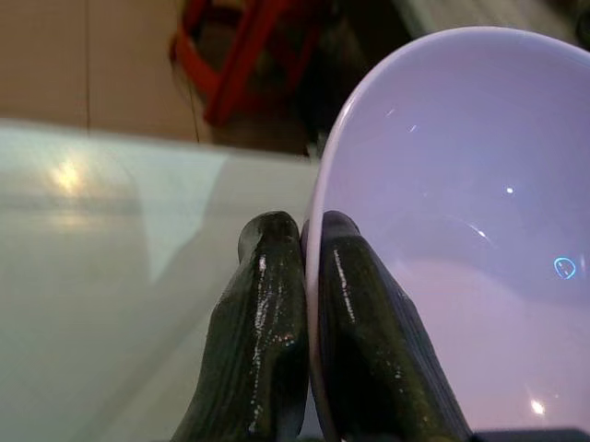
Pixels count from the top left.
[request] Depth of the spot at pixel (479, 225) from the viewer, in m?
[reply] 0.144 meters
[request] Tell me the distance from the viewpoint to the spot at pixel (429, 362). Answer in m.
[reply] 0.060 meters
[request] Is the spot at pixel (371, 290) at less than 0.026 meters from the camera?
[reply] No
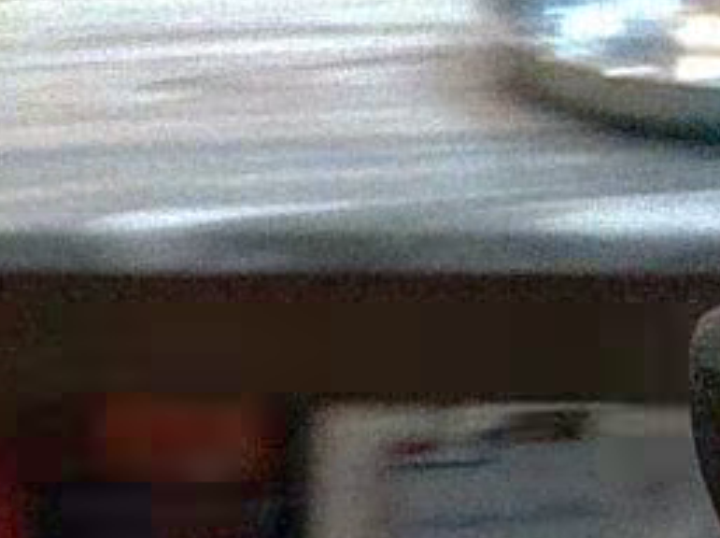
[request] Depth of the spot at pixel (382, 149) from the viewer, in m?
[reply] 0.399 meters
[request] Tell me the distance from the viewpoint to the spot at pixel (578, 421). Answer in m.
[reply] 0.972 meters
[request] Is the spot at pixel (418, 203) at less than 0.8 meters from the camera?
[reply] Yes
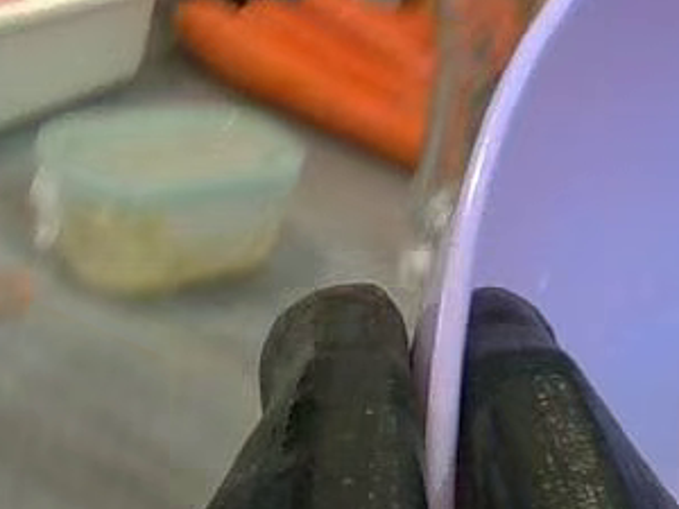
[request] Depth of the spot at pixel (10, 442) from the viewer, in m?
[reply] 0.226 meters
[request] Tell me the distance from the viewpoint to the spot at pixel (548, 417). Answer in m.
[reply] 0.066 meters
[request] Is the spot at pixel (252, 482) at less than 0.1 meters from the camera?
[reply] Yes
